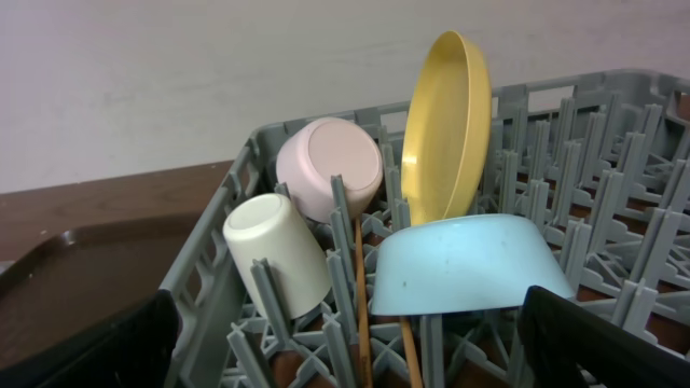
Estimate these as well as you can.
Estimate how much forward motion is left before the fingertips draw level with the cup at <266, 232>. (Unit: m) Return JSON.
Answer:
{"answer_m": 0.14}
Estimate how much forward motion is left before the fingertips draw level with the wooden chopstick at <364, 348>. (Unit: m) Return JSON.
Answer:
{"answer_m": 0.11}
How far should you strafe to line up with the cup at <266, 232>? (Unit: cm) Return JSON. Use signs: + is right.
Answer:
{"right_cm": -5}
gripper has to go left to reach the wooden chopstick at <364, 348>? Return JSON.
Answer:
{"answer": false}
